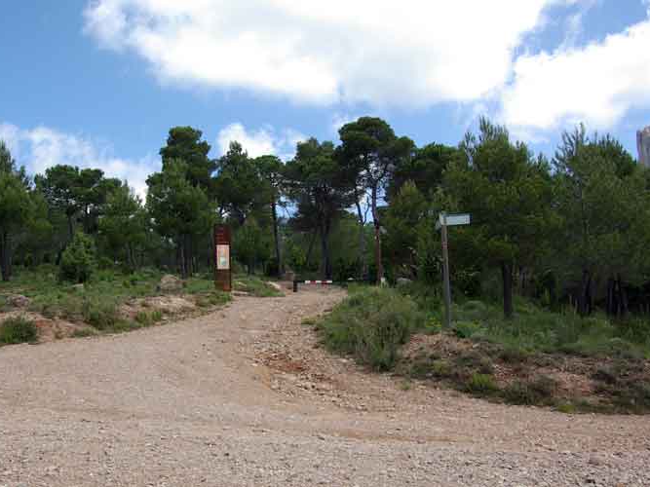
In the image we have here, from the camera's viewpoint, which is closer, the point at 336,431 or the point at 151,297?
the point at 336,431

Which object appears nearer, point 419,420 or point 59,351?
point 419,420

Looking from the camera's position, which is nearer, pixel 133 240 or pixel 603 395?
pixel 603 395

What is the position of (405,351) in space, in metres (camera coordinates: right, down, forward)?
(1.50, 1.99, 10.59)

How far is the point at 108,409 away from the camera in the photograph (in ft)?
22.9

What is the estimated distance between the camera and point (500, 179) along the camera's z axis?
16670 mm

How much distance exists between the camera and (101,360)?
10.1 metres

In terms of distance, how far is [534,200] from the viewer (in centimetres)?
1580

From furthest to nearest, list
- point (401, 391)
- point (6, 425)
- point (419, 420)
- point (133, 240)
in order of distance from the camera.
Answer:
point (133, 240) → point (401, 391) → point (419, 420) → point (6, 425)

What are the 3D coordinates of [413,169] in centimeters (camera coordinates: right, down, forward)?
(590, -489, 3802)

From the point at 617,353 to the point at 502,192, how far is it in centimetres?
710

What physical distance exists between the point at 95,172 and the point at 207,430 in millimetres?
48322

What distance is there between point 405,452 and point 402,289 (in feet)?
57.9

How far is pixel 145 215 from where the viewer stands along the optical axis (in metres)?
36.4

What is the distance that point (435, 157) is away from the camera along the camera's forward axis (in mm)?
37566

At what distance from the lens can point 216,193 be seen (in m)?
43.3

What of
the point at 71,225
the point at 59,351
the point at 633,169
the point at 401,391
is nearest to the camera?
the point at 401,391

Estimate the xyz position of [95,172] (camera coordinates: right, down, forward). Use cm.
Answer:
(-1978, -611, 4979)

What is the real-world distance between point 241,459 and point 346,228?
48.2 metres

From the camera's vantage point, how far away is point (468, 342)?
10280 mm

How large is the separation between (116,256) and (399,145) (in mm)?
22922

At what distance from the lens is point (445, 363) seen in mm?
9467

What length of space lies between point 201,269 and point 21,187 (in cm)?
2256
